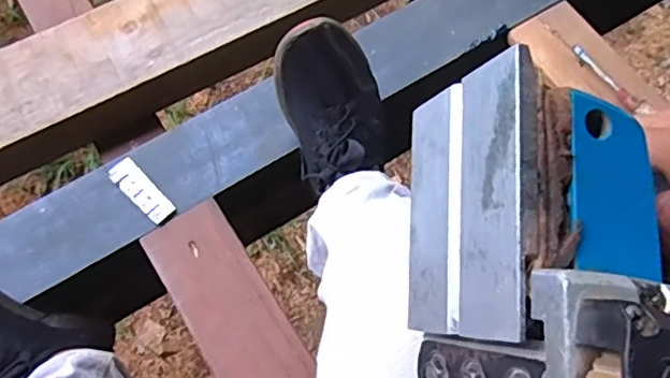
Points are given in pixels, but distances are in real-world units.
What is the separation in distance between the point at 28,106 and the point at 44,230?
0.658ft

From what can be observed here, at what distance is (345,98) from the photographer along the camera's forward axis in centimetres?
64.3

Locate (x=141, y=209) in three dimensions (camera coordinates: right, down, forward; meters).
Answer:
(-0.211, 0.023, 0.669)

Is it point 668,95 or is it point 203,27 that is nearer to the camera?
point 203,27

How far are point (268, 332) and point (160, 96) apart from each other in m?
0.394

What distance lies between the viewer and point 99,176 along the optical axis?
0.689 m

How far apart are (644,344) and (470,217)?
0.069 metres

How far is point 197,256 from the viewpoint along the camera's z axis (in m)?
0.650

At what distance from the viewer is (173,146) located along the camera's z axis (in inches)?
27.60

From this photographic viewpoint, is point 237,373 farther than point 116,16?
No

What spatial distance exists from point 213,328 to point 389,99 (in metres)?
0.315

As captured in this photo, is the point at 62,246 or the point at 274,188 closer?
the point at 62,246

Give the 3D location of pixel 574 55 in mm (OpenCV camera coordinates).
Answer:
(290, -162, 744)

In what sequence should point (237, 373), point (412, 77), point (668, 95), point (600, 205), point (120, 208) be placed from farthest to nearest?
point (668, 95) > point (412, 77) > point (120, 208) > point (237, 373) > point (600, 205)

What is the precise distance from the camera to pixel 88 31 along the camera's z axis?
32.85 inches

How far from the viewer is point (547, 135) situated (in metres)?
0.183

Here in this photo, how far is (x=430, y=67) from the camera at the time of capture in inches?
29.69

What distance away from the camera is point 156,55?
809 millimetres

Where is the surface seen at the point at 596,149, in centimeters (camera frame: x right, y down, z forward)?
(7.9, -1.2, 18.7)

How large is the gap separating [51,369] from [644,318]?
57.6 cm

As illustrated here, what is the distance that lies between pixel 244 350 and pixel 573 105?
49.2 centimetres

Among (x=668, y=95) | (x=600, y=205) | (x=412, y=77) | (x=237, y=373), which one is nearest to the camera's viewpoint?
(x=600, y=205)

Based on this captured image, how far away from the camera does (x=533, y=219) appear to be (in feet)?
0.578
